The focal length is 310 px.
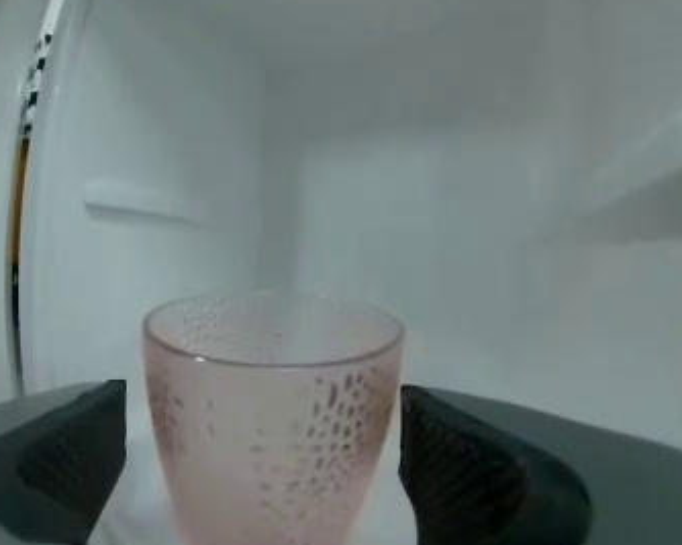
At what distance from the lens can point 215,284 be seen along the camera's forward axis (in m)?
0.218

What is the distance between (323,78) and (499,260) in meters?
0.185

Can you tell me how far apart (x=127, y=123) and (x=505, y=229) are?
239 mm

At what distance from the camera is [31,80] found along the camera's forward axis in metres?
0.093

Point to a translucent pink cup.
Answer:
[272,435]

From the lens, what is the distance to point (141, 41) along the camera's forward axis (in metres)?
0.134

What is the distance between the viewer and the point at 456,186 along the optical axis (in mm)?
196

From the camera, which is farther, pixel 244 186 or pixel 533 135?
pixel 244 186

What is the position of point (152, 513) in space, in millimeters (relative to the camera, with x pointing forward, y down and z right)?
(157, 168, -114)

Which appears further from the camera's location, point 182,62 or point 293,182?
point 293,182

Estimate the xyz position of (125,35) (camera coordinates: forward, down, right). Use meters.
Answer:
(0.123, -0.144, -0.124)

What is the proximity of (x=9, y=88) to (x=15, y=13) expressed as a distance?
0.169 ft

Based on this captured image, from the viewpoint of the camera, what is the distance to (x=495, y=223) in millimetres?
189

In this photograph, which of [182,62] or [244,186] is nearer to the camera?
[182,62]

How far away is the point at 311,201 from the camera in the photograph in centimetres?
23.4

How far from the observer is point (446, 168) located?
197 millimetres

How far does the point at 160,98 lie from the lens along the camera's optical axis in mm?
155

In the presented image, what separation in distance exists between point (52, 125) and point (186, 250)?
11.6 centimetres
